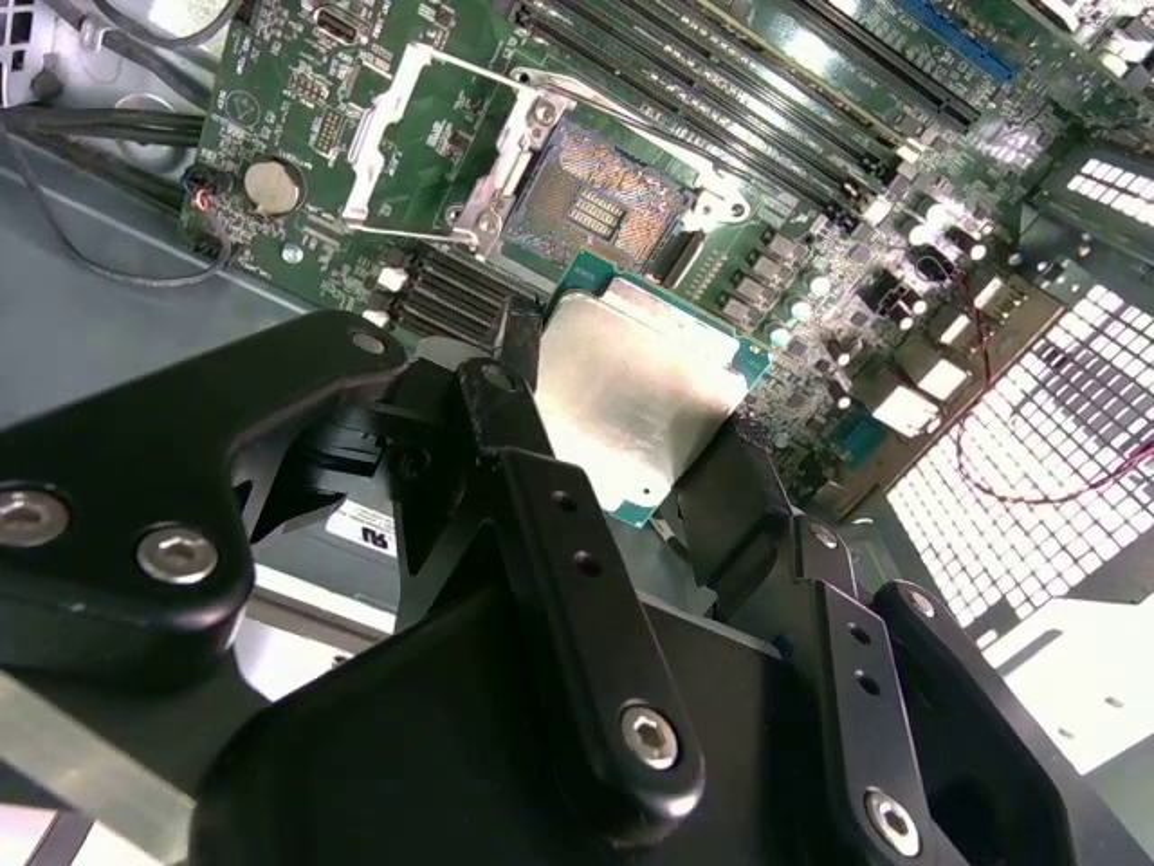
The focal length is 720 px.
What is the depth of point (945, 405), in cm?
29.2
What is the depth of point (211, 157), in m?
0.268
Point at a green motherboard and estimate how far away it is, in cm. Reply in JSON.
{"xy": [796, 163], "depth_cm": 26.5}
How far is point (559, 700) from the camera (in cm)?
6.6
